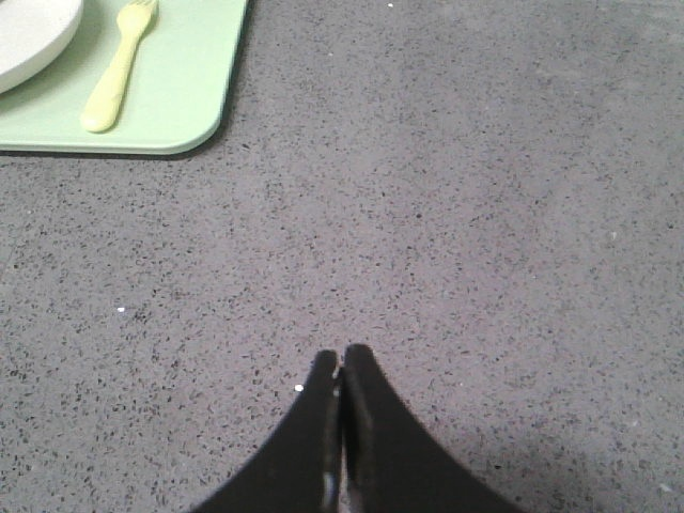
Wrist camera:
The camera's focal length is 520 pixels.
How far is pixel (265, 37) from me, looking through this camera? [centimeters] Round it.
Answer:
42 cm
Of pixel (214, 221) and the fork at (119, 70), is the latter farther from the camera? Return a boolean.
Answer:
True
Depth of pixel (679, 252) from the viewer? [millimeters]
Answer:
301 mm
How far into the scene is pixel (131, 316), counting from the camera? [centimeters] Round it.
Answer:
28 cm
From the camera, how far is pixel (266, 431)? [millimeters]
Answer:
245 mm
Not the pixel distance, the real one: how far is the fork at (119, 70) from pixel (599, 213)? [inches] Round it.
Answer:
14 in
